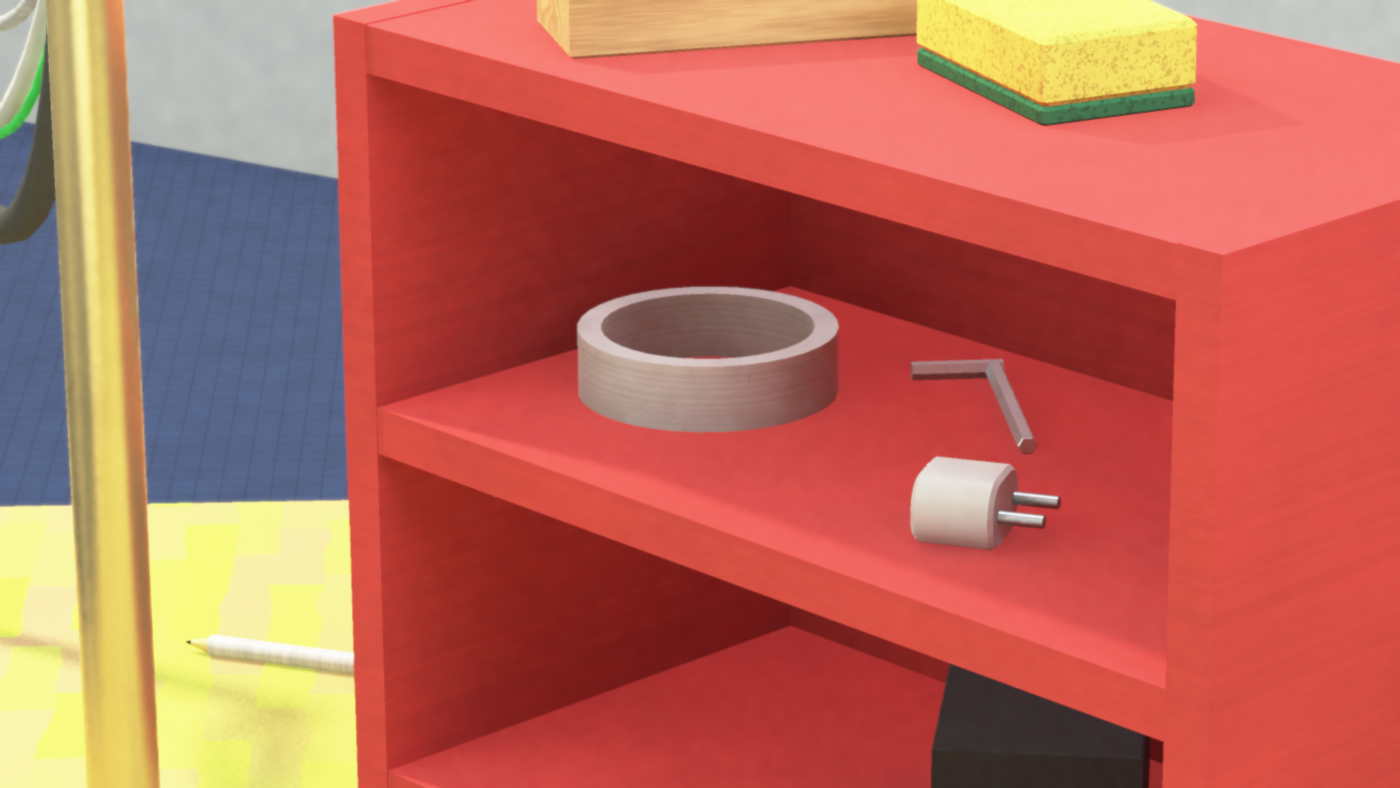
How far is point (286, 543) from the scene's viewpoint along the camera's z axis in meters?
1.97

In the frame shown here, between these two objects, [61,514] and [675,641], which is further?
[61,514]

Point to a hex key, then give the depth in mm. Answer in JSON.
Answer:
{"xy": [997, 384], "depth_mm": 1654}

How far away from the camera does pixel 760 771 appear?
1.69m

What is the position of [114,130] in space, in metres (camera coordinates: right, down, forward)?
(-0.185, -0.083, 1.480)

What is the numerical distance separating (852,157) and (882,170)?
0.01 meters

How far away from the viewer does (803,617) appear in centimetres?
182.2

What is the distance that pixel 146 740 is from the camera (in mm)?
1547

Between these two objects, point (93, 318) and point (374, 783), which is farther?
point (374, 783)

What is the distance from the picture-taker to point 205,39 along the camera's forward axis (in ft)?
19.68

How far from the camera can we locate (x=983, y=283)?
1708 millimetres

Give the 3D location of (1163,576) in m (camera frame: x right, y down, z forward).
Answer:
(0.147, 0.058, 1.488)

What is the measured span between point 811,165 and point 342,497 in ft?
11.09

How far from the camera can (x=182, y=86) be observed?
6.04 m

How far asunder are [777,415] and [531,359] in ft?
0.37

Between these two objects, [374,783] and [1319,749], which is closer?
[1319,749]

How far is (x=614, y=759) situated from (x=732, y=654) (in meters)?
0.11

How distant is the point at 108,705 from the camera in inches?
60.58

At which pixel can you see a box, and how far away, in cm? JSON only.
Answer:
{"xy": [1028, 741], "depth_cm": 160.7}
